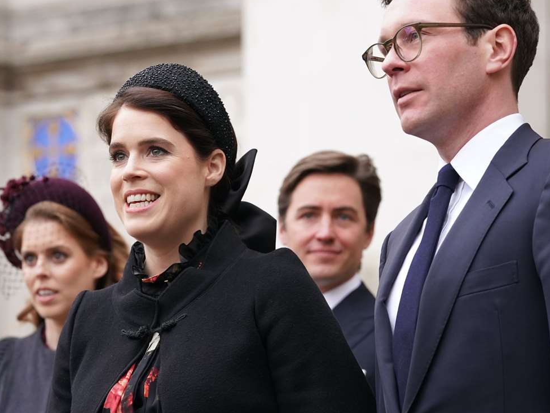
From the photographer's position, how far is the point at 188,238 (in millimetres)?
6179

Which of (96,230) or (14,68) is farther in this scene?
(14,68)

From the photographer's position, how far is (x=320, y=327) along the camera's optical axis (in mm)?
5892

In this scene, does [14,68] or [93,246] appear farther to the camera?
[14,68]

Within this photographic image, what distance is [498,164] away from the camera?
5491 millimetres

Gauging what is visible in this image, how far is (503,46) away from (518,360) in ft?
2.61

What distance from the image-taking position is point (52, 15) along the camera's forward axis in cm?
1605

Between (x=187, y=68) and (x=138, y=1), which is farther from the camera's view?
(x=138, y=1)

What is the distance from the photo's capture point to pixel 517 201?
5.29 m

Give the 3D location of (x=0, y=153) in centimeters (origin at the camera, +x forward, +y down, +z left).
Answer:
(1654, -29, 152)

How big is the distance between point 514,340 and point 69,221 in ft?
12.1

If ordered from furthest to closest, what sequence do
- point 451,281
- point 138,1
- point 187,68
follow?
1. point 138,1
2. point 187,68
3. point 451,281

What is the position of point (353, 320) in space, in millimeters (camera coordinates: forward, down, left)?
(8416, 320, -222)

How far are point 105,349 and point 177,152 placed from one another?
0.43m

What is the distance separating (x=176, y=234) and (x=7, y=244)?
2845 millimetres

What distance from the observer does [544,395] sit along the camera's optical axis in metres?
5.12

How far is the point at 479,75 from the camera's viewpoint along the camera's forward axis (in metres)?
5.65

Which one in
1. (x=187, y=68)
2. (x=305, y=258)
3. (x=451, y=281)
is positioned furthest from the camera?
(x=305, y=258)

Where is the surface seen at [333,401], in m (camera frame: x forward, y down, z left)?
(5.79, 0.38, -0.11)

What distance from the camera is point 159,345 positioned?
19.7 feet

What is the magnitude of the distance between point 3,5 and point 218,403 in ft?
35.7

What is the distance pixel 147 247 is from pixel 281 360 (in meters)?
0.56

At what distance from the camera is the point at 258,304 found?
5891 millimetres
